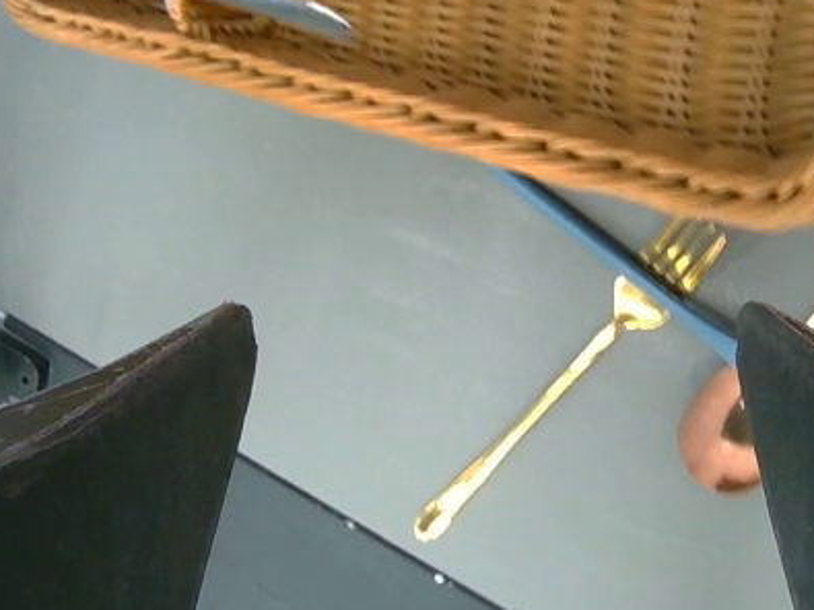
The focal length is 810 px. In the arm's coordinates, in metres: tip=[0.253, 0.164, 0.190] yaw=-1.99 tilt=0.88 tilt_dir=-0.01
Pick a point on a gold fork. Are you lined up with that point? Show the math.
Gold fork: pixel (687, 250)
Going straight down, the gripper lands at: (700, 229)
Error right in the picture ~ -0.005 m
Error up in the picture ~ -0.008 m
Picture right, in the arm's axes = (cos(yaw), sin(yaw)) = (cos(-1.99), sin(-1.99)) = (-0.407, -0.913)
Picture up, in the arm's axes = (-sin(yaw), cos(yaw)) = (0.913, -0.407)
Move = error right * picture right + error up * picture up = -0.005 * (-0.407, -0.913) + (-0.008) * (0.913, -0.407) = (-0.005, 0.008) m
Goal = tip + move = (0.253, 0.164) + (-0.005, 0.008) = (0.248, 0.172) m
Length of the move = sqrt((-0.005)**2 + 0.008**2) = 0.009 m
Lined up (within 0.02 m)? 0.009 < 0.02, so yes
